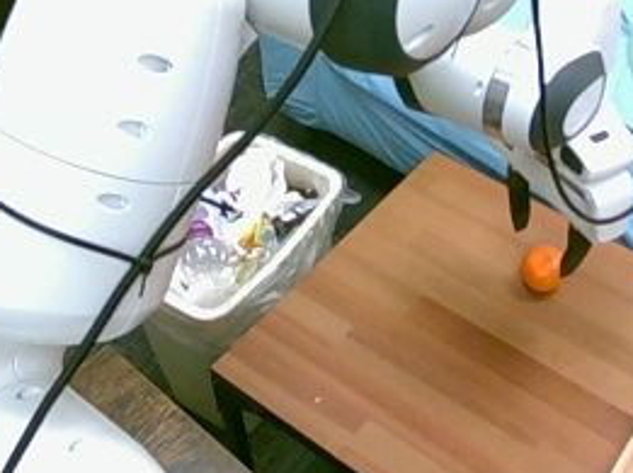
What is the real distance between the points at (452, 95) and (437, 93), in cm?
1.5
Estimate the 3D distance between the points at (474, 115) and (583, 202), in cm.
17.5
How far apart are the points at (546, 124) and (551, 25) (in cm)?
8.9
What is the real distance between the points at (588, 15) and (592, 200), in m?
0.184
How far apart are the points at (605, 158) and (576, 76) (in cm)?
12.2
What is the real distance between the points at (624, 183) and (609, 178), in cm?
1.6
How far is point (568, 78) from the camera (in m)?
0.814
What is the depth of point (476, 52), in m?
0.842
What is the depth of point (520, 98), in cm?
81.8
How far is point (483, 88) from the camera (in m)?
0.835
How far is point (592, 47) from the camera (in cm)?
84.9
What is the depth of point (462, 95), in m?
0.850
